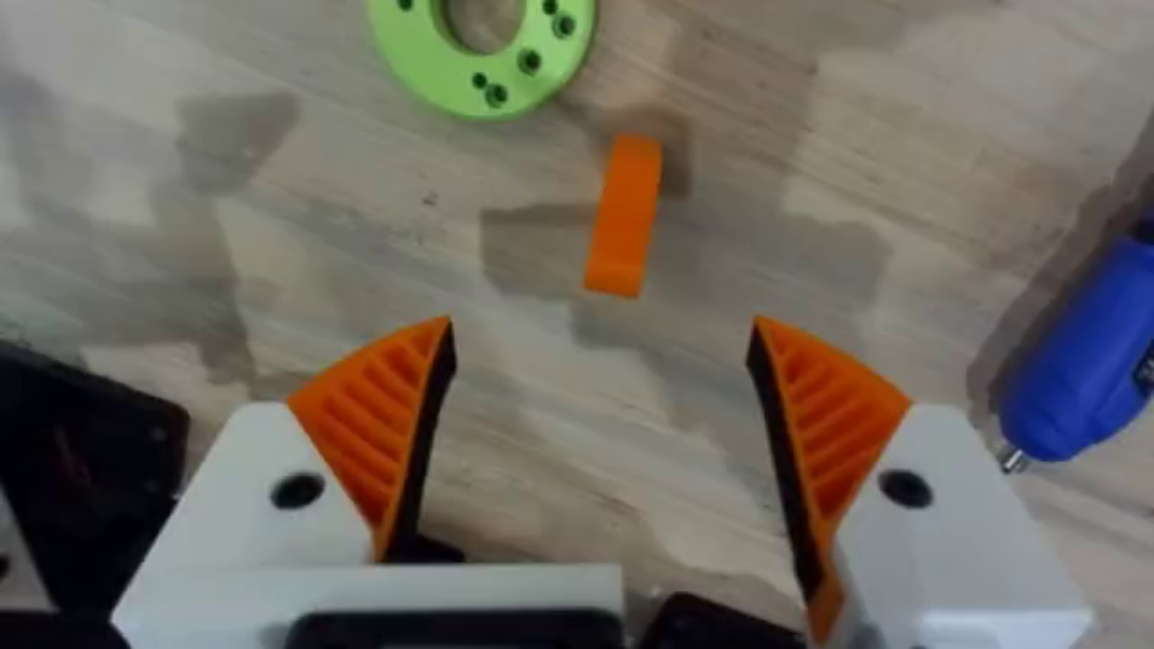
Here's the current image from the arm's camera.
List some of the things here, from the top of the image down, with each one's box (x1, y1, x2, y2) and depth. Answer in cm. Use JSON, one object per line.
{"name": "green plastic ring", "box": [368, 0, 597, 119], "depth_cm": 26.2}
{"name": "orange rectangular block", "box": [584, 135, 662, 297], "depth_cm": 23.0}
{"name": "blue electric screwdriver", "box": [999, 215, 1154, 471], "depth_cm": 27.3}
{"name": "black plastic part", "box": [0, 343, 189, 615], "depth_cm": 38.7}

